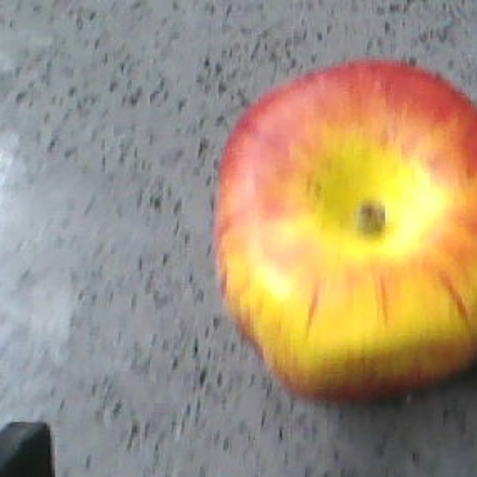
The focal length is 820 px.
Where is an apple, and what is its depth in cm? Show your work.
Pixel: (366, 199)
Edges: (363, 60), (363, 397)
Size in pixels = 397 - 60 = 337 px
True size: about 7.1 cm
Distance from the camera = focal length * true size / size in pixels = 820 * 7.1 / 337 = 17.3 cm
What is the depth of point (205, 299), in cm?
22.3
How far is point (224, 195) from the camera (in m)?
0.171
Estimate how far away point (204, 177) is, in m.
0.231
